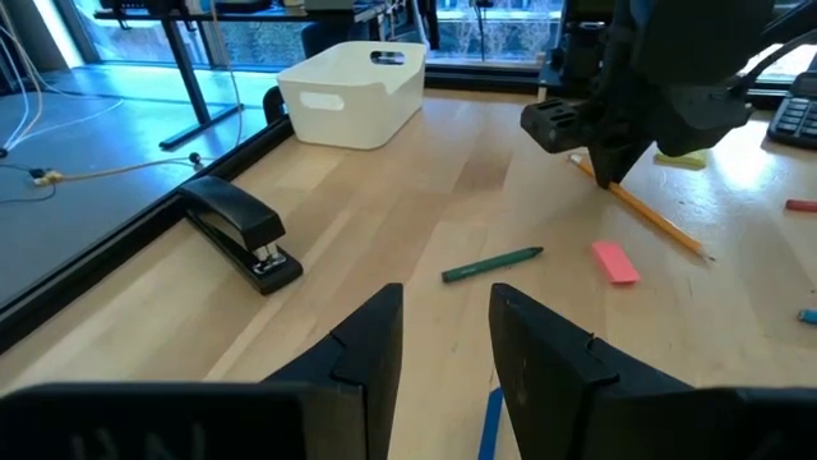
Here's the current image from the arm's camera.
<question>Say whether the pink eraser seen at (622, 275) is less than 570 mm from the pincer tips. Write 1 for yes and 0 for no.</question>
<answer>1</answer>
<question>What left-right shift would put the TCP in line with the green pen (mm)? Positive means right.</question>
<answer>+77</answer>
<question>What distance is the orange pencil from the robot's fingertips (mm)?</question>
<answer>310</answer>
<question>In the direction the gripper is pointing, how far off is the green pen (mm)?</question>
<answer>206</answer>
